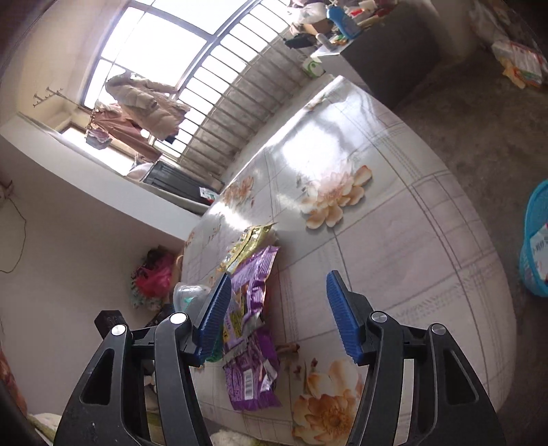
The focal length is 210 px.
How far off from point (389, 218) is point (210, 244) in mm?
442

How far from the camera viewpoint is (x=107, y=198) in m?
1.012

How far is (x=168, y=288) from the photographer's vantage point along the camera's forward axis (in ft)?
3.933

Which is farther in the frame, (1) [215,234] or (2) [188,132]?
(2) [188,132]

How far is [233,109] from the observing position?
202.2 cm

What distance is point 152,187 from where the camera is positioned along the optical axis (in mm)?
1364

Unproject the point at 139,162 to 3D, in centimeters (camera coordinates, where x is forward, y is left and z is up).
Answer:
(205.0, 169.1, 75.9)

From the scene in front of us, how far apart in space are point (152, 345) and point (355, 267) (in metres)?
0.187

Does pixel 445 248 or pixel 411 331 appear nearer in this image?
pixel 411 331

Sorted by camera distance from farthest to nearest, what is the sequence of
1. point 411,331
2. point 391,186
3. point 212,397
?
point 212,397 > point 391,186 > point 411,331

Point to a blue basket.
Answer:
(534, 240)

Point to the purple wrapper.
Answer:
(251, 329)

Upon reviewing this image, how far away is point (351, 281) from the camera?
0.641 feet

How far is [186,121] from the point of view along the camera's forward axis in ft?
6.590

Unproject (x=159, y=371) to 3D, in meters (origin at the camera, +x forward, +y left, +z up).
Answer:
(0.046, 0.038, -0.047)

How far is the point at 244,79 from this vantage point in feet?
5.832

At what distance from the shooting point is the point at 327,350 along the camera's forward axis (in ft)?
0.585

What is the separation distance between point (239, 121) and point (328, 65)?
153.7 cm

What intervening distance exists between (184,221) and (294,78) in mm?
1785
